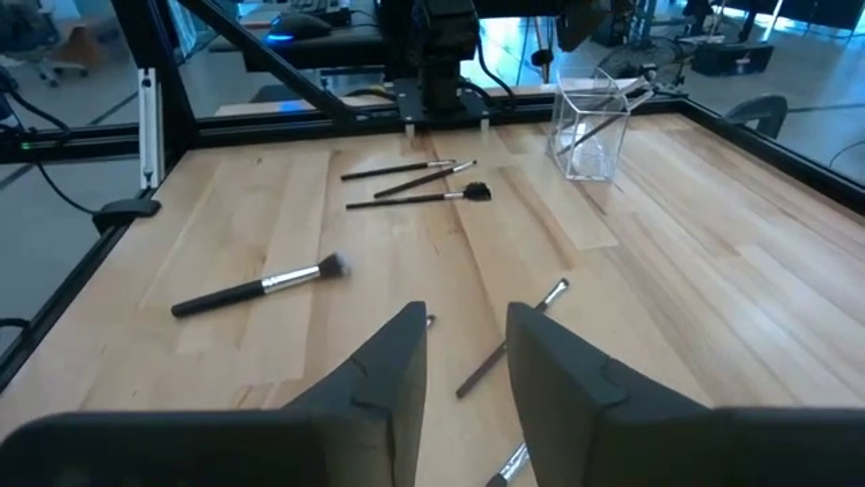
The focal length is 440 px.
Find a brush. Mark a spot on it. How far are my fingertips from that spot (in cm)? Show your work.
Where the fingertips would meet: pixel (471, 322), depth ≈ 10.9 cm
Brush: pixel (331, 268), depth ≈ 36.8 cm
Ahead = object depth - fingertip depth = 36.8 - 10.9 = 25.9 cm
Right of the fingertips ≈ -9.1 cm
Down from the fingertips ≈ -0.1 cm
Total distance = sqrt(ahead^2 + right^2 + down^2) = sqrt(25.9^2 + (-9.1)^2 + (-0.1)^2) = 27.5 cm
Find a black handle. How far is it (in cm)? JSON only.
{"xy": [241, 292], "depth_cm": 34.5}
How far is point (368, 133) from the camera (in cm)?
61.7
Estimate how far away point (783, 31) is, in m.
4.117
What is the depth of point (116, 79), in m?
3.502
